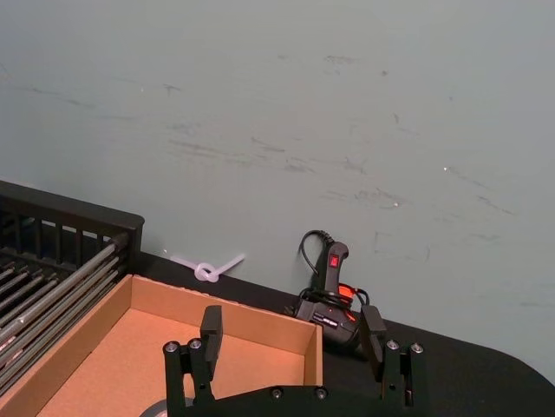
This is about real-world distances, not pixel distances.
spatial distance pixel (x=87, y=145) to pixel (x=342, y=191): 315 millimeters
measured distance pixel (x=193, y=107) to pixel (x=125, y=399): 288 millimeters
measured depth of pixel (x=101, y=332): 302 millimeters
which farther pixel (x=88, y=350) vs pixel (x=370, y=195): pixel (x=370, y=195)
